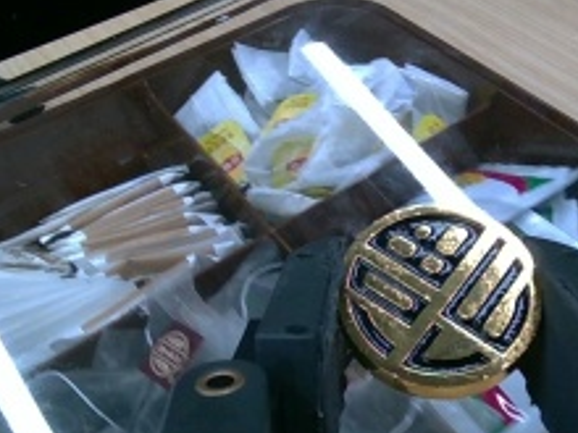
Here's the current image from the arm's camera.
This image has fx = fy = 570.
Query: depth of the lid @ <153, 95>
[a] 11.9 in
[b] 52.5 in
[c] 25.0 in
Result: [a] 11.9 in
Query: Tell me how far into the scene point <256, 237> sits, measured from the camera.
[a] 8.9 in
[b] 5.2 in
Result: [a] 8.9 in
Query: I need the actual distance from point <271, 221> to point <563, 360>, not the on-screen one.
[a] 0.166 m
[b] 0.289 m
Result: [a] 0.166 m
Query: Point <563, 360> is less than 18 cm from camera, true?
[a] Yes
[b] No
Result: [a] Yes
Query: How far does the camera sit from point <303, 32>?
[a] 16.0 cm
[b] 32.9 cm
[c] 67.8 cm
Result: [b] 32.9 cm
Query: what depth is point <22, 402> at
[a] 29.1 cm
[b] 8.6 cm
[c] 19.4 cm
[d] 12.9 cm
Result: [c] 19.4 cm
